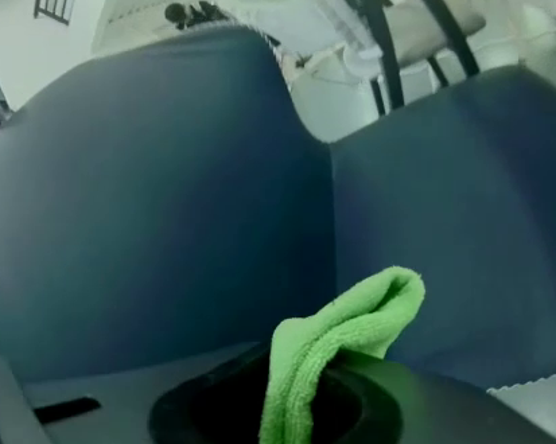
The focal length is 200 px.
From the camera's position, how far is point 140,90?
19.1 centimetres

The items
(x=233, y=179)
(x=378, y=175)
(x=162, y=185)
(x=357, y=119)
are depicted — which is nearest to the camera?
(x=162, y=185)

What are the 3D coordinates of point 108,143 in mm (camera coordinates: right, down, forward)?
(-168, -82, 164)

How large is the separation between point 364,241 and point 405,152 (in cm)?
14.2

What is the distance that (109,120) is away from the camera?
6.63 inches

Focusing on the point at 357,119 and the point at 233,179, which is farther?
the point at 357,119

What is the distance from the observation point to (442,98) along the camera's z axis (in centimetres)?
24.3

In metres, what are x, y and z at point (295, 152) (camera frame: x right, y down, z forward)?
(0.025, -0.101, 0.290)

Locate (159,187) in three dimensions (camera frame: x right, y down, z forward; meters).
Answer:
(-0.115, -0.035, 0.183)

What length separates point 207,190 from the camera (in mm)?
208

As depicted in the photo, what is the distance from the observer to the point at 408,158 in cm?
24.7

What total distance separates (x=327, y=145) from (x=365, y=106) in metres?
0.918

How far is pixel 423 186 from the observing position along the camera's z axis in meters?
0.220

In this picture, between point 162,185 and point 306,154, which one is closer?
point 162,185

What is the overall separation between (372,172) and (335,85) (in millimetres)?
1510

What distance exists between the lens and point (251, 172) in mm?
242

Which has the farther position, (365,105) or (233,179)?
(365,105)

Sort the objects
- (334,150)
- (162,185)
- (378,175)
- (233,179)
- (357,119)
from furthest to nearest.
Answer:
(357,119)
(334,150)
(378,175)
(233,179)
(162,185)

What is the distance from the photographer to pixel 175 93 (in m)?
0.210

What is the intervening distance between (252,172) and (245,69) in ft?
0.517

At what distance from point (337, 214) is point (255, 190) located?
122 mm

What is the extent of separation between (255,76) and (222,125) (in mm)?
102

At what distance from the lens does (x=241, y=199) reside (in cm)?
22.6
